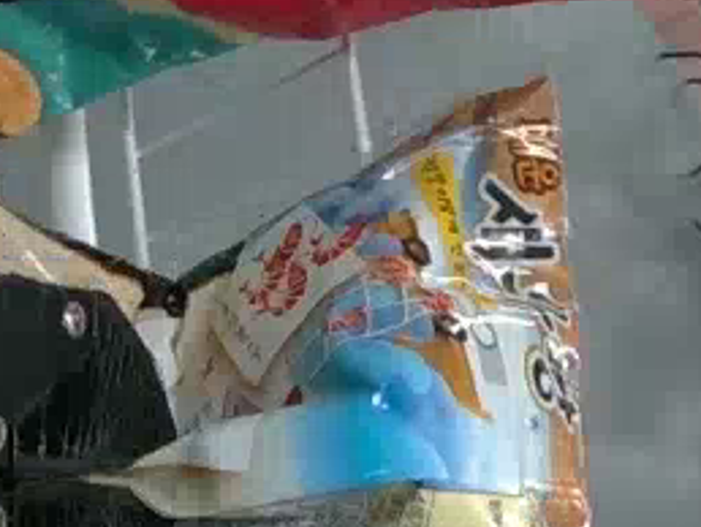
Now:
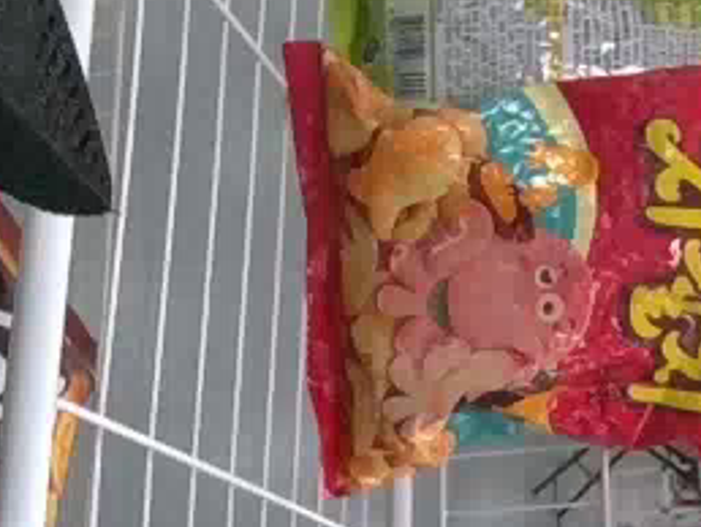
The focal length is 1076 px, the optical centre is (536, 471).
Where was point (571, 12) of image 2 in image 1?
out of view
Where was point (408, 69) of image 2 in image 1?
out of view
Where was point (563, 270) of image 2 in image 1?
out of view
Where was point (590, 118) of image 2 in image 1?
out of view
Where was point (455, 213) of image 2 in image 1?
out of view
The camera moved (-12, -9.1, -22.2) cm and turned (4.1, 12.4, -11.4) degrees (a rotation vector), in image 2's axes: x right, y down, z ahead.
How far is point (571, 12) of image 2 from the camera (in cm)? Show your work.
In image 1: out of view, so can't triangulate
Depth by eye: about 47.5 cm
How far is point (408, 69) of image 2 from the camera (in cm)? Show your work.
In image 1: out of view, so can't triangulate
Depth by eye: about 46.7 cm
